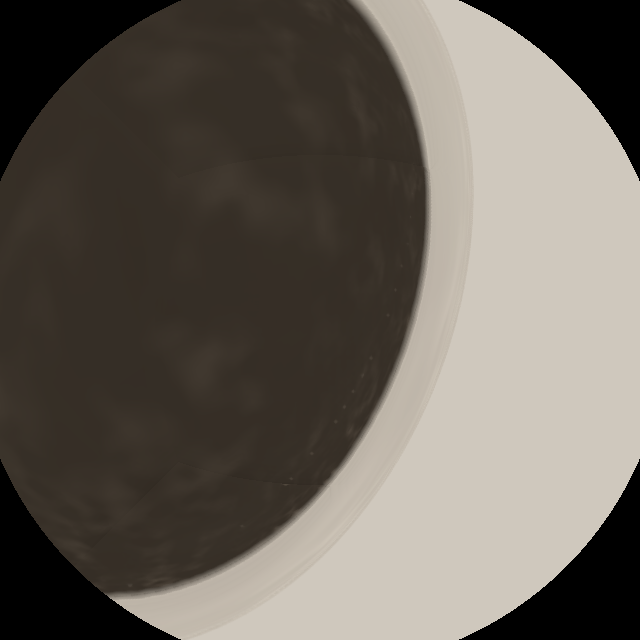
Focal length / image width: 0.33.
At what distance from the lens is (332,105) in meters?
0.109

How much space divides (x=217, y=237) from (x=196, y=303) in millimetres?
35

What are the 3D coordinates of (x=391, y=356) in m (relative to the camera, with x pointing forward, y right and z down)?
(0.396, 0.142, 0.072)

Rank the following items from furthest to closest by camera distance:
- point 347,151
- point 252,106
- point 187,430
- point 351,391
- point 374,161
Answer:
1. point 351,391
2. point 374,161
3. point 347,151
4. point 187,430
5. point 252,106

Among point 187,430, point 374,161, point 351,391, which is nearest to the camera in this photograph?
point 187,430

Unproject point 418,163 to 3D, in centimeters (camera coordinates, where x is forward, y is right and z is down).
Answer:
(28.3, 18.2, -29.0)

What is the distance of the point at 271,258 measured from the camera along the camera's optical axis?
0.400 ft

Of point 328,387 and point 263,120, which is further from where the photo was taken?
point 328,387

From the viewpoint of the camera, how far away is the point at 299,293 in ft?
0.491

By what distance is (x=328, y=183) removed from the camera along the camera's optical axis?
0.453ft

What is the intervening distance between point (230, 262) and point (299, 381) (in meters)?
0.118

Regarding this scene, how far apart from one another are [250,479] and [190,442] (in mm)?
98

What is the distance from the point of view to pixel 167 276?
7.7 centimetres

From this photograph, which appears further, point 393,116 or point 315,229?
point 393,116

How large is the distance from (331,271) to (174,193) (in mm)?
130

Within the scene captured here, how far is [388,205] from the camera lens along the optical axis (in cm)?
22.3

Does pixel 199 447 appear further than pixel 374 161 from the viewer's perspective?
No

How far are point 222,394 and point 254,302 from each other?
6.2cm

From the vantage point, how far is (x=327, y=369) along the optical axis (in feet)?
0.692

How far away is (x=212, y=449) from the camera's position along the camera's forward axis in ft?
0.389

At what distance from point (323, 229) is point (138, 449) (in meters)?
0.197

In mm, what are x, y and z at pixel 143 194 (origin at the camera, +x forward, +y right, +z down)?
(55, -75, -53)

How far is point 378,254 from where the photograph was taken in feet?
0.762
